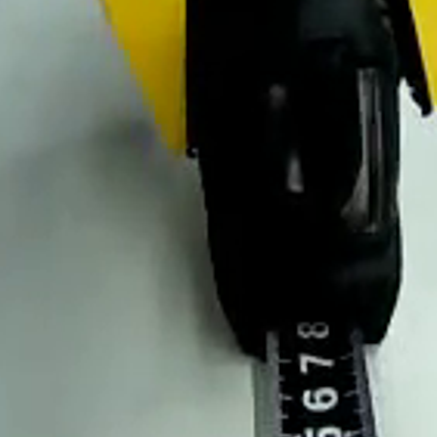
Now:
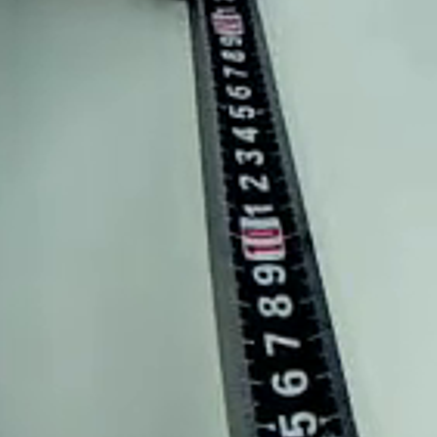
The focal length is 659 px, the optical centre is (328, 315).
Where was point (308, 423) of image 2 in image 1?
moved
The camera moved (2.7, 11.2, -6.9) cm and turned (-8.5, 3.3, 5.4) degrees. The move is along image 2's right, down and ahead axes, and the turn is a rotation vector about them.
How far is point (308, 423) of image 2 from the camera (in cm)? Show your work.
Same point in image 1: it moved, so can't triangulate
Depth by eye ≈ 14.1 cm
